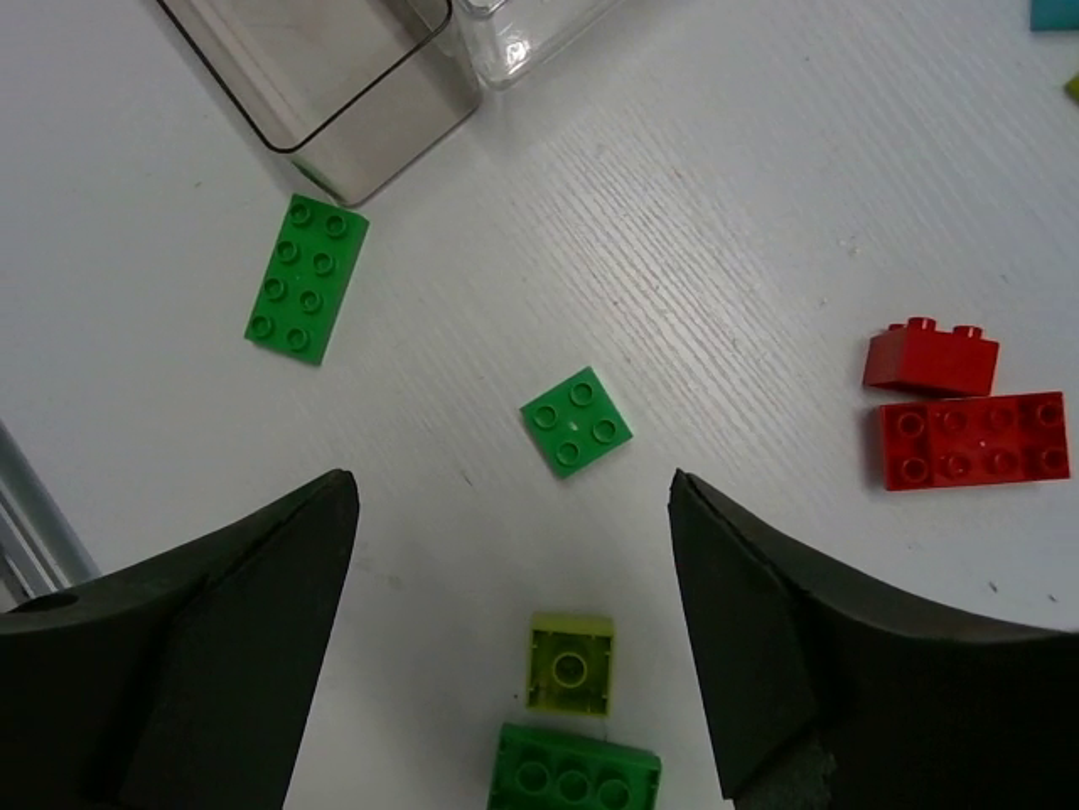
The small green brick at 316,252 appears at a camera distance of 0.264 meters.
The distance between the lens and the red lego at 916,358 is 0.226 meters.
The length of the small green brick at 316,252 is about 0.062 meters.
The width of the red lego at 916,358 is 0.022 meters.
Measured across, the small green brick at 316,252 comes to 0.033 meters.
